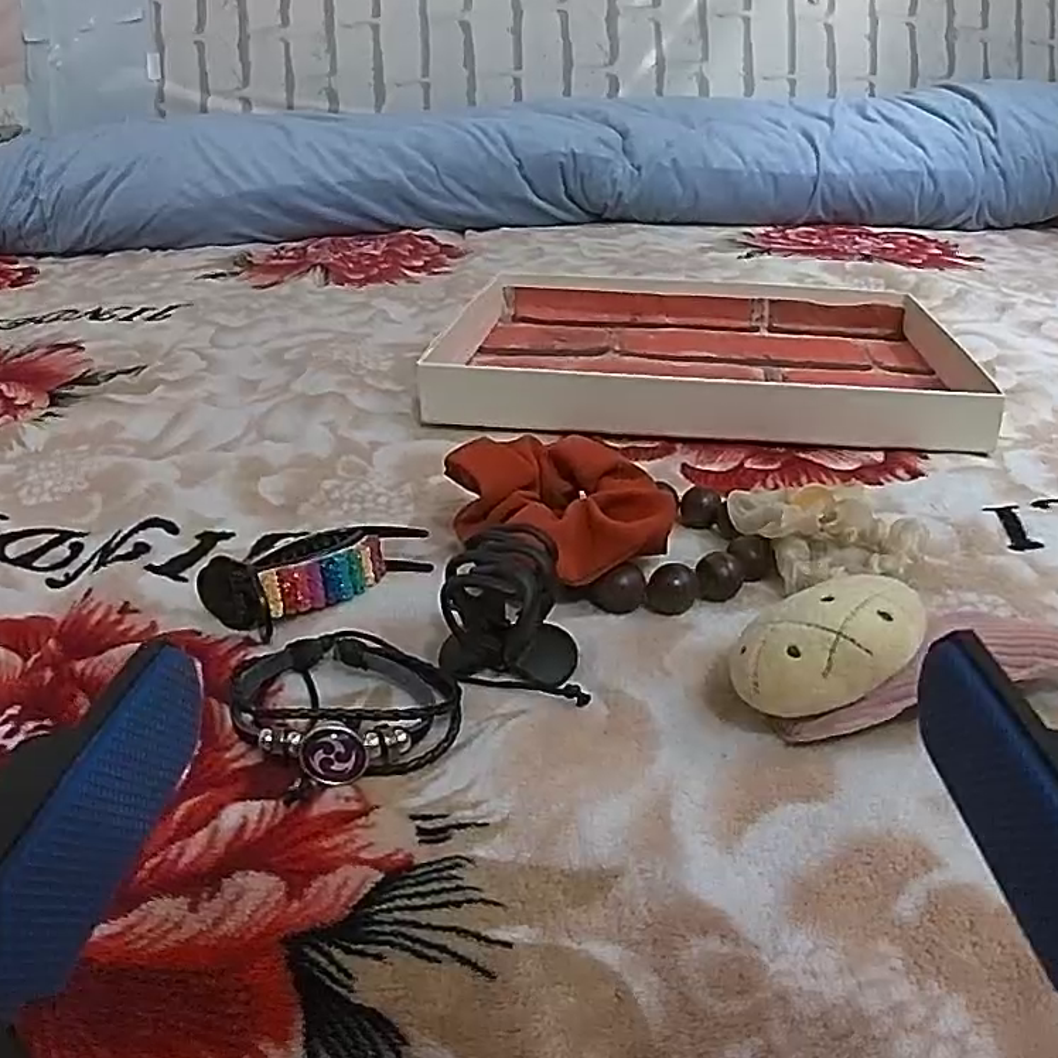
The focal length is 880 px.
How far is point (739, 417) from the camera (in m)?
0.466
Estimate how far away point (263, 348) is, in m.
0.637
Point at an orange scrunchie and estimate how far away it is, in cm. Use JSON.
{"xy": [597, 516], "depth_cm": 32.3}
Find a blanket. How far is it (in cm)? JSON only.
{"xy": [637, 1016], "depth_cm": 15.4}
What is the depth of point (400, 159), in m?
1.080
